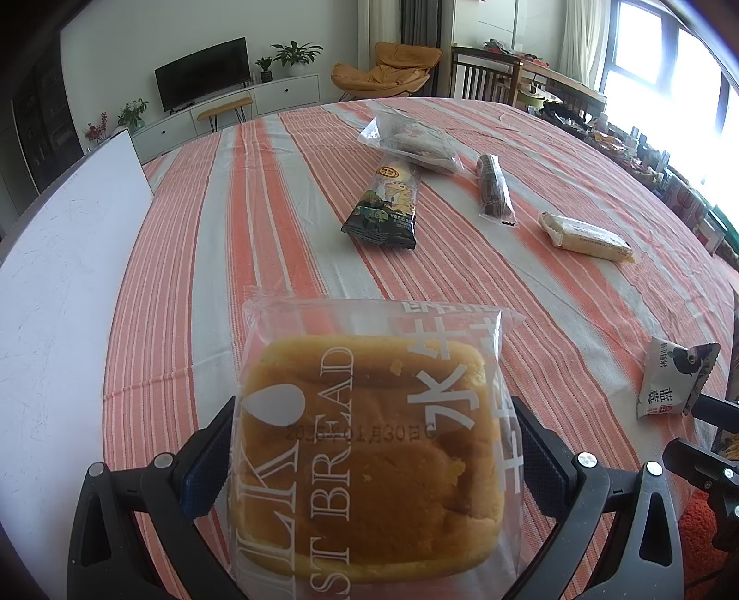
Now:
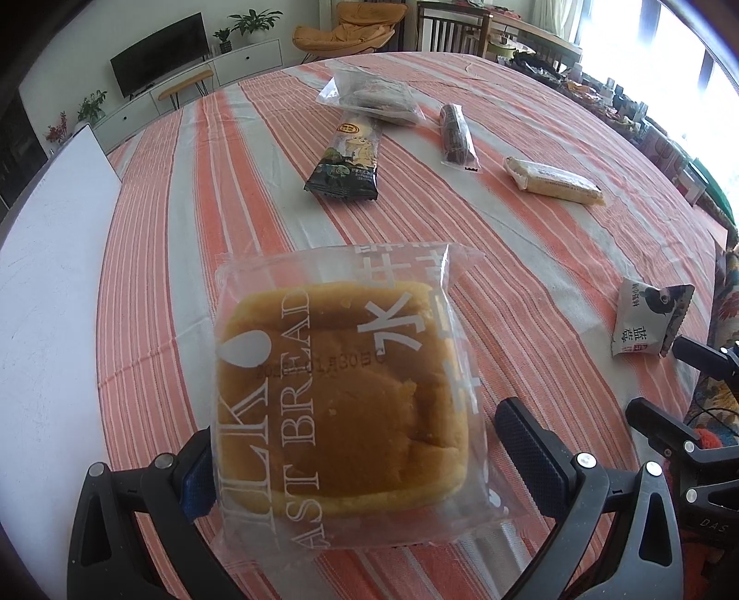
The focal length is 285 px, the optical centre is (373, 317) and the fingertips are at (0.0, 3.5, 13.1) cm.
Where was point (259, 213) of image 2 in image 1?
[292, 249]
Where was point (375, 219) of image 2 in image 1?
[411, 269]
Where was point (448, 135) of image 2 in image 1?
[486, 187]
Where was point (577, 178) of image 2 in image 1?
[608, 235]
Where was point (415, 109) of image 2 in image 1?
[454, 157]
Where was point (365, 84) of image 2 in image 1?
[406, 128]
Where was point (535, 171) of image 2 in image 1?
[570, 228]
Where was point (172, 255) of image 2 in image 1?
[197, 278]
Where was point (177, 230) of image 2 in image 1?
[205, 254]
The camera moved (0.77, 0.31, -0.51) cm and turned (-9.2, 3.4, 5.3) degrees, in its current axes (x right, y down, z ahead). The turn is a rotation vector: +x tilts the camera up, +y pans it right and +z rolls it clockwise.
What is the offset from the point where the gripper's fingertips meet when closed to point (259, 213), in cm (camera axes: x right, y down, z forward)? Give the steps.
Match in image 1: (292, 249)
Lens distortion: too large to triangulate
Depth ≈ 16.3 cm
Right of the camera ≈ -7.3 cm
Down from the camera ≈ -6.7 cm
Offset = (right, down, depth) - fingertips = (-7.3, -6.7, 16.3) - (0.0, 3.5, 13.1) = (-7.3, -10.2, 3.2) cm
If I closed now, would that point be between the fingertips? no
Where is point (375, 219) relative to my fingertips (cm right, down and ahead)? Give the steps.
Match in image 1: (411, 269)
Lens distortion: too large to triangulate
Depth ≈ 15.7 cm
Right of the camera ≈ 0.1 cm
Down from the camera ≈ -5.7 cm
Offset = (right, down, depth) - fingertips = (0.1, -5.7, 15.7) - (0.0, 3.5, 13.1) = (0.1, -9.2, 2.6) cm
If I closed now, would that point be between the fingertips? no
